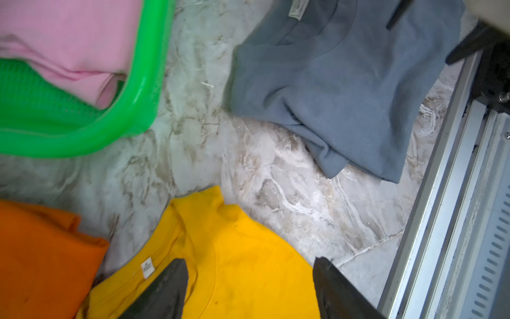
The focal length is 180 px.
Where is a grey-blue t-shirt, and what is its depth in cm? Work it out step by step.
Location: (332, 76)
Edge pixels: (233, 77), (427, 91)
Apparent size = sqrt((427 - 233)**2 + (91 - 77)**2) = 195 px
Actual size ~ 24.5 cm
Distance = focal length * actual size / apparent size = 180 * 24.5 / 195 = 22.6 cm
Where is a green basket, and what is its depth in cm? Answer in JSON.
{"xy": [50, 125], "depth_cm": 19.7}
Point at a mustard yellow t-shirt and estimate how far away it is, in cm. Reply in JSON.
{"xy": [250, 279], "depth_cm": 18.6}
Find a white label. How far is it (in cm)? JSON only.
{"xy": [147, 267], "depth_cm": 19.3}
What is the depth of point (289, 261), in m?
0.194
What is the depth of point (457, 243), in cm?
23.9
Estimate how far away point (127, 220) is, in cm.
20.2
